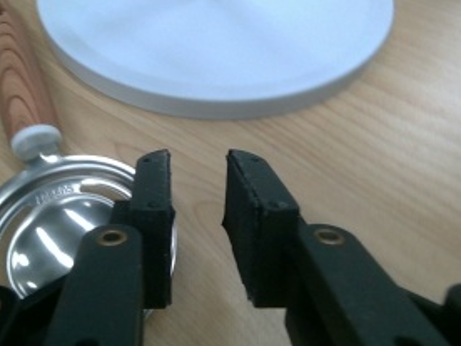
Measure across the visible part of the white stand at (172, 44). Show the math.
Real size ≈ 16.8 cm
Edge pixels: (52, 44), (381, 44)
Size in pixels = 381 − 52 = 329 px
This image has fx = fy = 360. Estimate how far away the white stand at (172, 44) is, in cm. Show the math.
Distance = focal length × real size / size in pixels = 360 × 16.8 / 329 = 18.4 cm
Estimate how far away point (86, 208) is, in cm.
12.4
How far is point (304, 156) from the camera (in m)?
0.159
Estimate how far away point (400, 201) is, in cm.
14.7
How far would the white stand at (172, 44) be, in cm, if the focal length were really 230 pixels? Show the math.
Distance = focal length × real size / size in pixels = 230 × 16.8 / 329 = 11.7 cm
